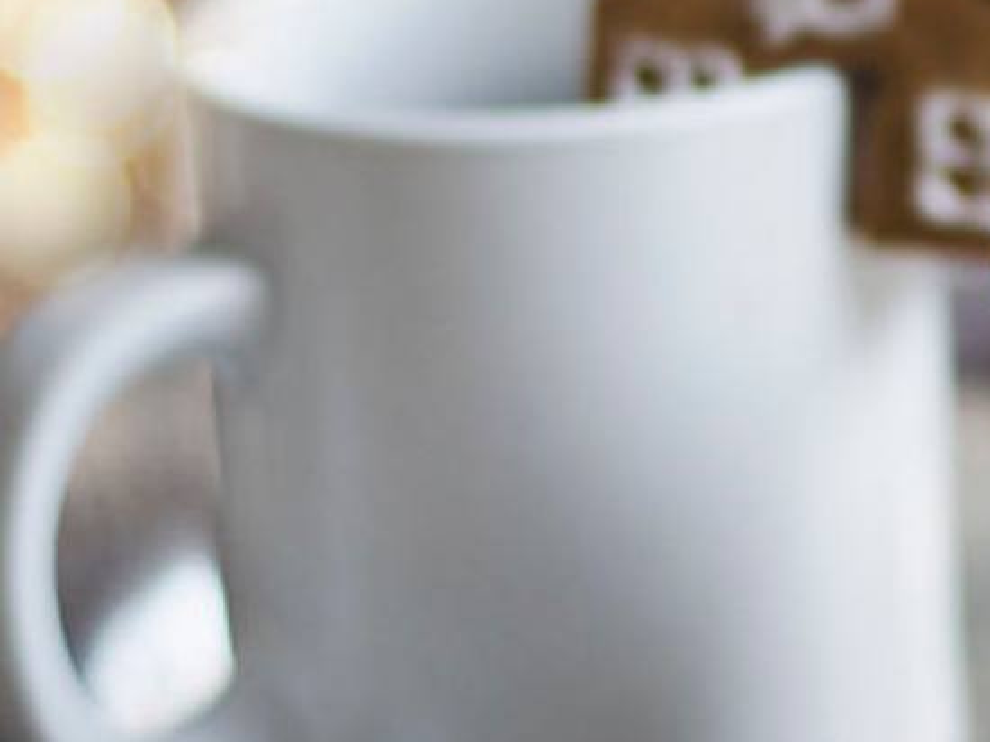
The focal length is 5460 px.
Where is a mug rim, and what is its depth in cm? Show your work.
Position in the image: (468, 117)
Edges: (177, 15), (839, 92)
Apparent size = √((839 - 177)² + (92 - 15)²) = 666 px
Physical size ≈ 7.3 cm
Depth = focal length · physical size / apparent size = 5460 · 7.3 / 666 = 59.8 cm
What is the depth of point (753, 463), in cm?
60.8
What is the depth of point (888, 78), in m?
0.60
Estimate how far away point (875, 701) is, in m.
0.63
